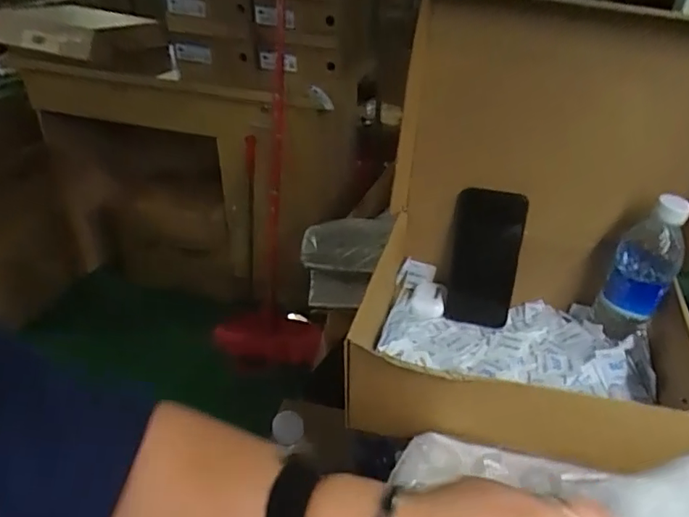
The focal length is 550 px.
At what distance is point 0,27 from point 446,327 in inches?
41.65

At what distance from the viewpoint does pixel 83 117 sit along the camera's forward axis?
126.3 centimetres

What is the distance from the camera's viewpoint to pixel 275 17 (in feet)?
3.360

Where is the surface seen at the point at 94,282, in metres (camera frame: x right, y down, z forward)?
(-0.682, 0.068, 1.573)

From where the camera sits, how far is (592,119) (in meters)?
0.523

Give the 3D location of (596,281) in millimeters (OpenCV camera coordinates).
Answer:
(296, 27, 619)

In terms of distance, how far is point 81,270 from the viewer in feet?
5.068

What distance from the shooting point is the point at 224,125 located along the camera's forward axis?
48.74 inches

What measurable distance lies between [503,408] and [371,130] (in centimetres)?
145.0

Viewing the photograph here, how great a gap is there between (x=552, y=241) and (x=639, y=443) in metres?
0.267

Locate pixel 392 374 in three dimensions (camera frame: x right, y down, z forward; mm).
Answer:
(42, 102, 476)

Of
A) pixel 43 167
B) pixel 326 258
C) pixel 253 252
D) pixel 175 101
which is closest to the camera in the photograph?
pixel 326 258

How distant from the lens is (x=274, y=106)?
1.164m

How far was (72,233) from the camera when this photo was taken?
57.63 inches

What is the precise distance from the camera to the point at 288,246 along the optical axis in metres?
1.475

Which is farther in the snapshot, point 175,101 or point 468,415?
point 175,101

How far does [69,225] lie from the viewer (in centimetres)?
144.9

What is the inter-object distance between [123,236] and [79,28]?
0.568 m

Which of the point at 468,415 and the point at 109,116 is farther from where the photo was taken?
the point at 109,116

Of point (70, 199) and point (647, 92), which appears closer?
point (647, 92)

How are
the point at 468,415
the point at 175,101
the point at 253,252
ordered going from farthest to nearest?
the point at 253,252 → the point at 175,101 → the point at 468,415

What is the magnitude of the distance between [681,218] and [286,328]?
110.3cm

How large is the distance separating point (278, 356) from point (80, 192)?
62.3 centimetres
